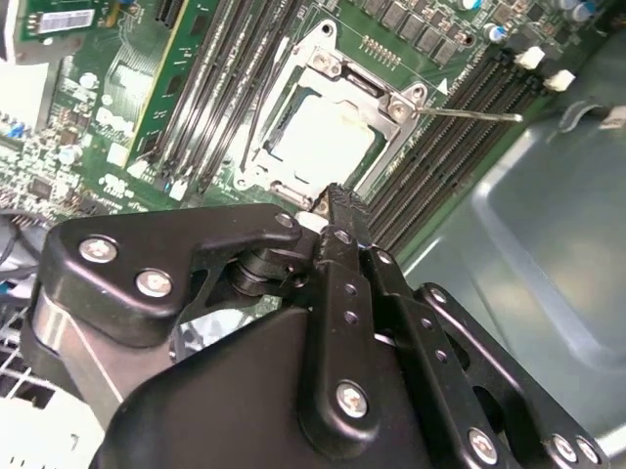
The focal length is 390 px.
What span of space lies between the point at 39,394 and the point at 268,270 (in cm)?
21.7

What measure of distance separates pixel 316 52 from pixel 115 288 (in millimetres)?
161

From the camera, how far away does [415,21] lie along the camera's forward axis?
17.6 centimetres

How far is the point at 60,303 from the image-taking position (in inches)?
2.60

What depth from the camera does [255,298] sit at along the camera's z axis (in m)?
0.111

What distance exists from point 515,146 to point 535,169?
0.073ft

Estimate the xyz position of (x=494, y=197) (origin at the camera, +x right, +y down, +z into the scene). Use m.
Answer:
(0.102, -0.020, 0.216)

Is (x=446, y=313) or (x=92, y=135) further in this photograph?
(x=92, y=135)

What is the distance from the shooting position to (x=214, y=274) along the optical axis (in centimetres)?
9.7

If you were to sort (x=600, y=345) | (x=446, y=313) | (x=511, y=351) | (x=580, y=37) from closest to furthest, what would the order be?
(x=446, y=313) → (x=600, y=345) → (x=511, y=351) → (x=580, y=37)

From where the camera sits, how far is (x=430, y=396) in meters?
0.073

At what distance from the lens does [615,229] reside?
0.480 feet

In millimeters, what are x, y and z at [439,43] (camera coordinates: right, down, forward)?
(62, -91, 186)

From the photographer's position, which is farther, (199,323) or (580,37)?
(199,323)

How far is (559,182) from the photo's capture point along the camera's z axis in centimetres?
18.1

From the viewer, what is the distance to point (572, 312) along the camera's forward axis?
0.145 m

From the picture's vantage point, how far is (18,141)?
0.216 metres

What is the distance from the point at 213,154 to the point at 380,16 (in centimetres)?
11.0

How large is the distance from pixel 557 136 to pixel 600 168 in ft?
0.123

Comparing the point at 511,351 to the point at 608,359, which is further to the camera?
the point at 511,351

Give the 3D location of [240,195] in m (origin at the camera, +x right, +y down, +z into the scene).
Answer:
(-0.043, -0.022, 0.234)

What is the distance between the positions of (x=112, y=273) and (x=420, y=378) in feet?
0.201

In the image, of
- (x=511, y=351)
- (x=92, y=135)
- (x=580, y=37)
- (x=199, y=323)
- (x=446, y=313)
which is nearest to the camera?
(x=446, y=313)
